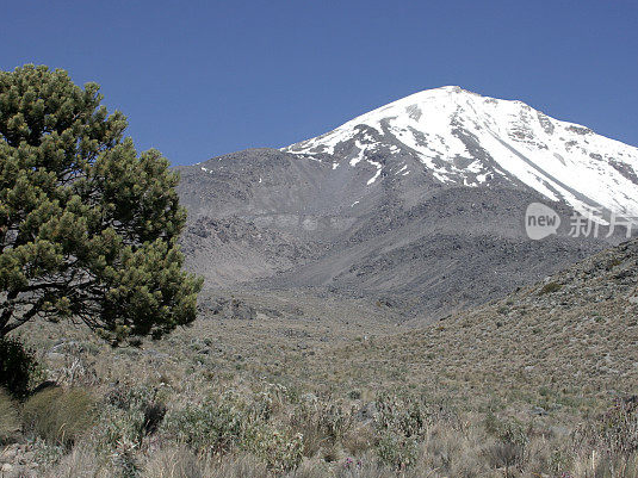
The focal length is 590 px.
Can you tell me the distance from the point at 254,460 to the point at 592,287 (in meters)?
32.6

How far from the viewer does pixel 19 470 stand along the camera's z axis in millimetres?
5160

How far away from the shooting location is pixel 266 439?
6.60m

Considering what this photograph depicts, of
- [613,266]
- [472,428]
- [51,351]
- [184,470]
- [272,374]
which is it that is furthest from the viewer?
[613,266]

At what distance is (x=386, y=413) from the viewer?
30.3 ft

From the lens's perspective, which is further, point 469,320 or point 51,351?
point 469,320

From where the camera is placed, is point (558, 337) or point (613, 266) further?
point (613, 266)

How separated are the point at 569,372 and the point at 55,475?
24567 millimetres

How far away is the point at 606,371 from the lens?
24343mm

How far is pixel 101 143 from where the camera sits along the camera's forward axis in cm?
1076

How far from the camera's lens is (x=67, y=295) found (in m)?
9.95

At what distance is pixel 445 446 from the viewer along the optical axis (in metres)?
7.86

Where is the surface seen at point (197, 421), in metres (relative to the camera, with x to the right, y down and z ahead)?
(-1.43, 2.14, 6.95)

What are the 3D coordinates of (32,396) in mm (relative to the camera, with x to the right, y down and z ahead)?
(-4361, 2395, 8982)

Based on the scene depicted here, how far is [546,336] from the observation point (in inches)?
1207

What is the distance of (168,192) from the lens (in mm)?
10745

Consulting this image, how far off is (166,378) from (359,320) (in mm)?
53119

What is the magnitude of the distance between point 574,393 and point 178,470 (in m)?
19.7

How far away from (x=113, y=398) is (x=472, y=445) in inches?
226

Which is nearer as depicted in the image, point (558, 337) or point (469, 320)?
point (558, 337)

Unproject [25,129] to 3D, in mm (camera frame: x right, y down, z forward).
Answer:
(-4942, -1848, 9791)

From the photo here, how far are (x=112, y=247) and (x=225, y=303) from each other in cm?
4860

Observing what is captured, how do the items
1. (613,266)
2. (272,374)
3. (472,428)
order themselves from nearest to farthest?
(472,428) → (272,374) → (613,266)
